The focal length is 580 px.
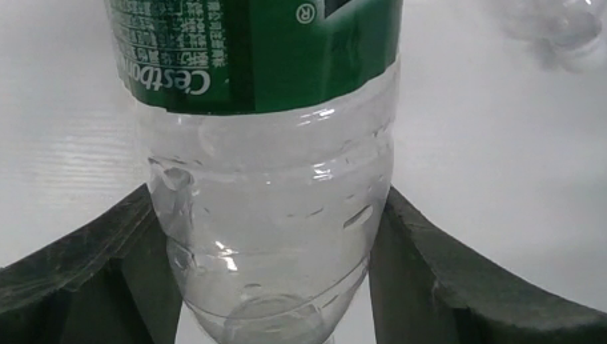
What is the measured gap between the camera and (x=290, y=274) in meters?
0.114

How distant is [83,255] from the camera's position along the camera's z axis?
9.2 cm

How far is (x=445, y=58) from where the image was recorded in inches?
14.70

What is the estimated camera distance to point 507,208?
0.434m

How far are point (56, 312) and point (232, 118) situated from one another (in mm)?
40

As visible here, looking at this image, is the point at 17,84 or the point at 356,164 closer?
the point at 356,164

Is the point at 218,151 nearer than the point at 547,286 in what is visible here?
Yes

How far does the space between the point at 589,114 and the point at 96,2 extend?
360 mm

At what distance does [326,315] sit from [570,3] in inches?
11.57

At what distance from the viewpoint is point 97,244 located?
9.7cm

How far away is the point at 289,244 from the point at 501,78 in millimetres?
327

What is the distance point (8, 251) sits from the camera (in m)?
0.305

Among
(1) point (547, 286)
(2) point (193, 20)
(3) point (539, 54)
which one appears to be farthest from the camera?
(1) point (547, 286)

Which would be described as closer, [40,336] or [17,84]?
[40,336]

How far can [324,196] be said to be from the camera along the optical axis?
0.349 ft

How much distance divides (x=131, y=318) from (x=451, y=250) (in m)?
0.054

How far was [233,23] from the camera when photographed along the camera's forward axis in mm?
85

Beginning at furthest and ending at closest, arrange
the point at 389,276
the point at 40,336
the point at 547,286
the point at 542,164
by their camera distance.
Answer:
the point at 547,286
the point at 542,164
the point at 389,276
the point at 40,336

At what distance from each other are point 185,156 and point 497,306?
55 millimetres

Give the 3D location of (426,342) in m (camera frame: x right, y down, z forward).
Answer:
(0.015, 0.021, 0.074)

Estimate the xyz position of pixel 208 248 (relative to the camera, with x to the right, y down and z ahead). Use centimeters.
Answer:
(-1.8, 1.4, 11.1)

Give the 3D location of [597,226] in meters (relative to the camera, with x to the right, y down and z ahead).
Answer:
(0.240, 0.043, 0.478)

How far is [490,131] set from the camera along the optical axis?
40.6cm
